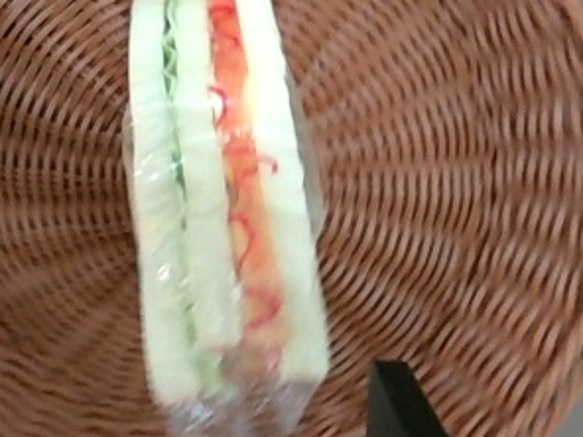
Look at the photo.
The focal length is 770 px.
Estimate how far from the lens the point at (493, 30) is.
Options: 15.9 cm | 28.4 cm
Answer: 28.4 cm
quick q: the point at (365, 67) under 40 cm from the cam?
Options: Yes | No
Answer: Yes
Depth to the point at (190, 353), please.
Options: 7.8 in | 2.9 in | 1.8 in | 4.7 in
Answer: 7.8 in
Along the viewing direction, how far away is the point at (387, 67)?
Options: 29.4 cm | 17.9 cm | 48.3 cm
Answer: 29.4 cm
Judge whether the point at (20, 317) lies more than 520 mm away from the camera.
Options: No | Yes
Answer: No
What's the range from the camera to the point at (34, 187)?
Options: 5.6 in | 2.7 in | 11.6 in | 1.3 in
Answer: 11.6 in
